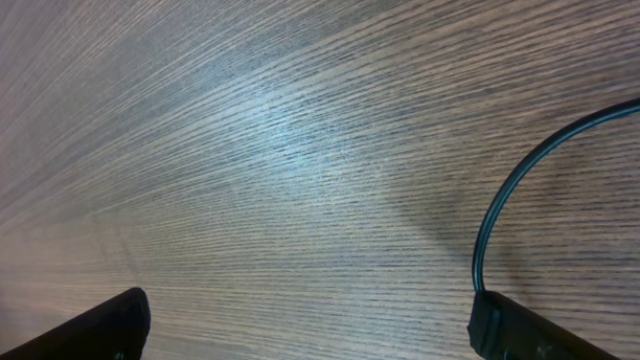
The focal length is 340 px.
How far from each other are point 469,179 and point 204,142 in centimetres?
13.9

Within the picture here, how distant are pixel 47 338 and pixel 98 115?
22.5cm

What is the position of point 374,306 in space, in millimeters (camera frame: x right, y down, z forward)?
(25, 58, 156)

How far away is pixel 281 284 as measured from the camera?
0.183 m

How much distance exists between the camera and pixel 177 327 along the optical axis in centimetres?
24.6

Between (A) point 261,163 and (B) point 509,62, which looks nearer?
(B) point 509,62

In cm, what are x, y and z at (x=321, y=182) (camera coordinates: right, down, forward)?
(0.1, 0.1, 15.7)

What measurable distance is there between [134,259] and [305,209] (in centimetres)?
17.1

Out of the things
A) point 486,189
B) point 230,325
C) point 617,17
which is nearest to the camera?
point 617,17

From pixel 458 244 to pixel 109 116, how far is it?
23.8cm

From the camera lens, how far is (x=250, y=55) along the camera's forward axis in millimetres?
163

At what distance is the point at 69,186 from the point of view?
0.951 feet

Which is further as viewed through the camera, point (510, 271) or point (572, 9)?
point (510, 271)

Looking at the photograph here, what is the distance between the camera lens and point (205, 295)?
8.67 inches

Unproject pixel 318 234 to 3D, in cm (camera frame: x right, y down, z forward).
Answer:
(-0.1, 2.6, 16.4)

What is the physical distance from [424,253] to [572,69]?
80 mm

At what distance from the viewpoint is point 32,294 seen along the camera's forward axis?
39.7cm

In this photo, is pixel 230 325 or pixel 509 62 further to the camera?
pixel 230 325

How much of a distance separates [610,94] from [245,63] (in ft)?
0.466

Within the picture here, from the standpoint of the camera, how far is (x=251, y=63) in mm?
164

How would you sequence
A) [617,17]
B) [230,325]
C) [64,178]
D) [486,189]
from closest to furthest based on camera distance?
[617,17] < [486,189] < [230,325] < [64,178]

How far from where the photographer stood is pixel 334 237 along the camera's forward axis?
0.522ft

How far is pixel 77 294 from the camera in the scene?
32.9cm
